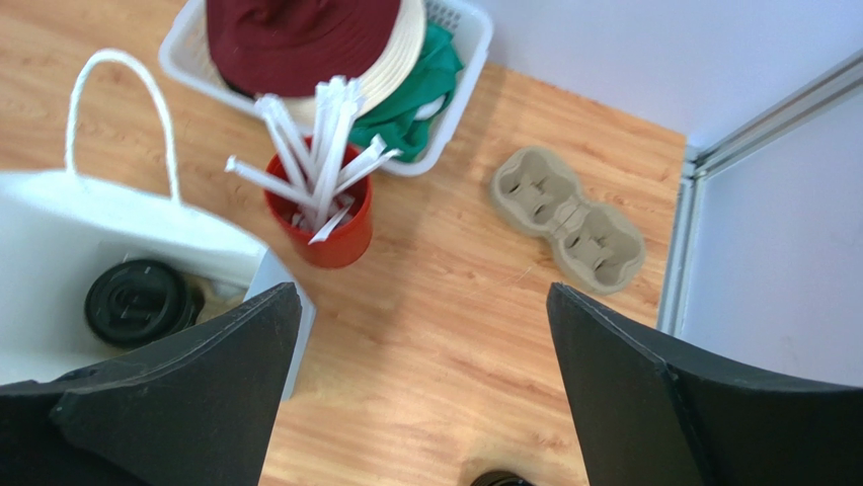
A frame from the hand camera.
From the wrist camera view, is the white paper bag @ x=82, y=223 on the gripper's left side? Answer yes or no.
yes
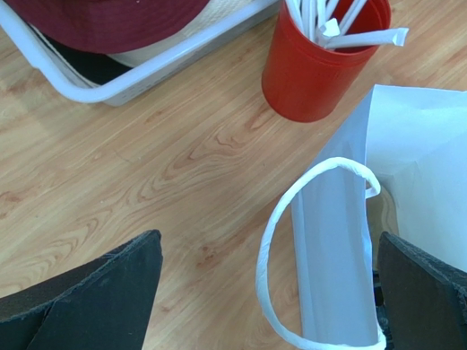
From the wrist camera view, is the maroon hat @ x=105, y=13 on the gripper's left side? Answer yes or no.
yes
